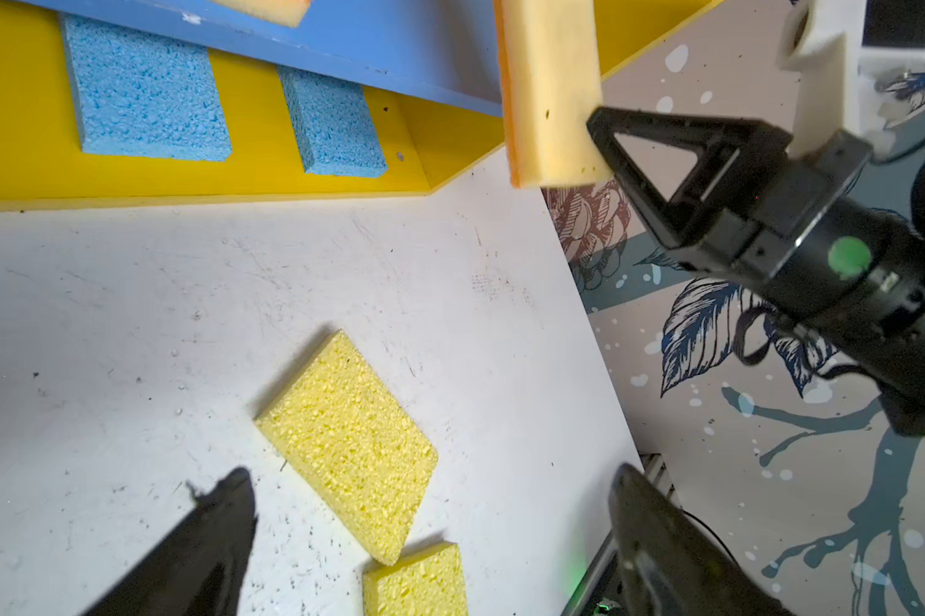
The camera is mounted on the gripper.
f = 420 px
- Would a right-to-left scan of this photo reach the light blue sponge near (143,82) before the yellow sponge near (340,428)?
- No.
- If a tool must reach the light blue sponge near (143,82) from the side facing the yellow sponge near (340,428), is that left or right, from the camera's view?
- Right.
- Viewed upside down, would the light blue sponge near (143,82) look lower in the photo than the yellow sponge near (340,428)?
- Yes.
